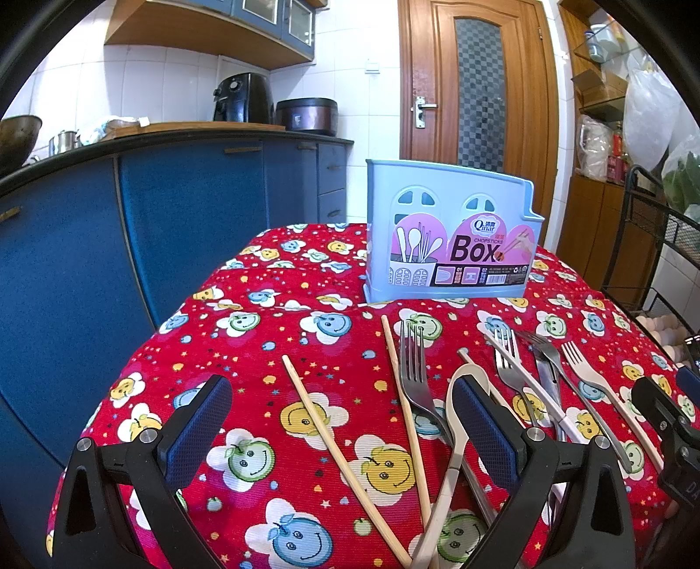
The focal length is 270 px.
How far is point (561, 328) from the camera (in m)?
0.208
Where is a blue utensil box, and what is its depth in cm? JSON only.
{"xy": [448, 232], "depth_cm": 21.9}
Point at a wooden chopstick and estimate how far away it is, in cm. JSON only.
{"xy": [358, 490], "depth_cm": 10.5}
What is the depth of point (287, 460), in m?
0.120
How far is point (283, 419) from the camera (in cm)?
14.4
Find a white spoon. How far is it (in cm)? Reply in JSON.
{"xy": [399, 230], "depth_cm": 22.0}
